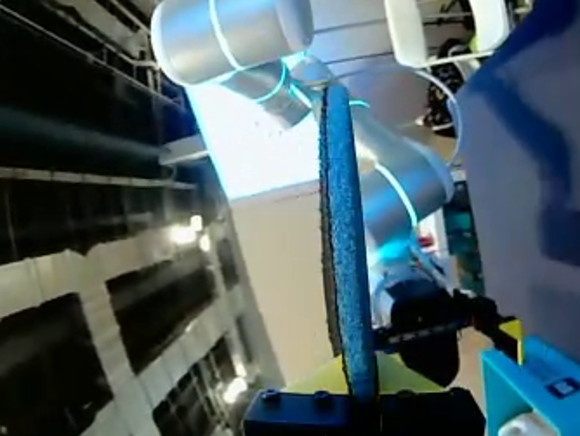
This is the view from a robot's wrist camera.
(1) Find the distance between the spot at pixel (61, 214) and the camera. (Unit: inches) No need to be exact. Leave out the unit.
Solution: 165
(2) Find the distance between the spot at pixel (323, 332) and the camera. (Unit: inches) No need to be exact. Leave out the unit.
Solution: 103
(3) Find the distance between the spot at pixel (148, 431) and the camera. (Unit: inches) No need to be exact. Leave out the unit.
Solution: 173
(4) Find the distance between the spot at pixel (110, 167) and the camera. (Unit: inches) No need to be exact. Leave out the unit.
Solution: 205
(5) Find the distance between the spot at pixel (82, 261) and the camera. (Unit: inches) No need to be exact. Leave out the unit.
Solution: 173
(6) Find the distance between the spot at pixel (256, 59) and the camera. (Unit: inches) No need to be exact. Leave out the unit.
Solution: 15
